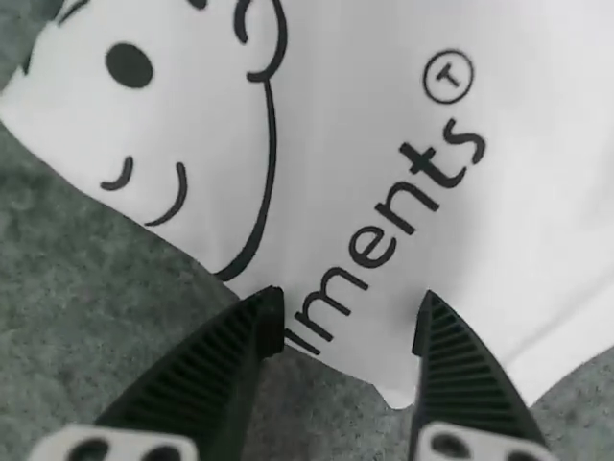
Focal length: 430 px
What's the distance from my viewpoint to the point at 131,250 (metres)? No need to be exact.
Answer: The camera is 0.17 metres from the point at 131,250.
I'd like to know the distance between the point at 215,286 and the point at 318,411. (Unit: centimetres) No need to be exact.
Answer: Around 7 centimetres.
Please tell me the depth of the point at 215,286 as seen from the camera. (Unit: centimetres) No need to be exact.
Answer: Maybe 17 centimetres.
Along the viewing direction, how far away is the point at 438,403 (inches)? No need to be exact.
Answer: Depth: 3 inches.
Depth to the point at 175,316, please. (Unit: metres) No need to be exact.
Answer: I'd say 0.18 metres.
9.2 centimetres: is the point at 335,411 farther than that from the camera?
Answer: Yes.
